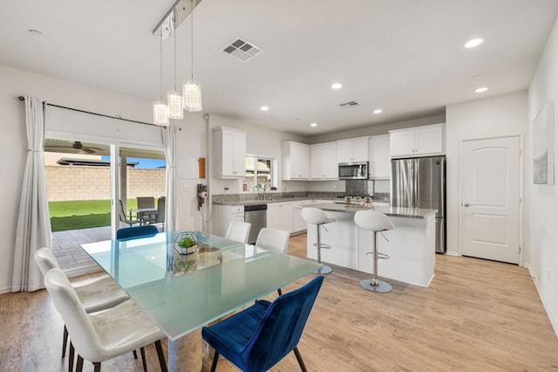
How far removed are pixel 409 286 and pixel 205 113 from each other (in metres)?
4.48

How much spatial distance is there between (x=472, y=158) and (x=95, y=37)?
215 inches

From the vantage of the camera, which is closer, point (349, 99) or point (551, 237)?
point (551, 237)

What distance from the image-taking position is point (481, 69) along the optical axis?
3.06 meters

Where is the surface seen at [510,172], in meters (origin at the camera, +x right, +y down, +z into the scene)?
(3.64, -0.21, 3.86)

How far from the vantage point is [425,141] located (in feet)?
15.6

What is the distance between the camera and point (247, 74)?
3.21 m

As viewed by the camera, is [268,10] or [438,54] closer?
[268,10]

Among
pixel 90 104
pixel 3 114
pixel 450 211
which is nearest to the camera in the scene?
pixel 3 114

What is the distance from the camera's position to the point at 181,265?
5.85ft

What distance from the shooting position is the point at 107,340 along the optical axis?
1360 millimetres

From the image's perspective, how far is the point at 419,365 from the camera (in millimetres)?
1744

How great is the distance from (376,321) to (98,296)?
2366 millimetres

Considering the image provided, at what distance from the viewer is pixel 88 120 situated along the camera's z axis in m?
3.54

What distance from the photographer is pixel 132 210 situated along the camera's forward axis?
4461 mm

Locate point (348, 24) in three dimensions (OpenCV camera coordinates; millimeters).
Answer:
(622, -1452, 2203)

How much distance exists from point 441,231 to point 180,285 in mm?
4560

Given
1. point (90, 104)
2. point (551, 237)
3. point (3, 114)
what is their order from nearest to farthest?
point (551, 237) < point (3, 114) < point (90, 104)

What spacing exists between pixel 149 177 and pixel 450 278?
16.6 ft

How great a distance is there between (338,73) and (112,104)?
11.1 ft

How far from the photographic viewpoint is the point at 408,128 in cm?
491

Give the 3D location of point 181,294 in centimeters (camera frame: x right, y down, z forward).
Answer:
(-52, 58, 131)
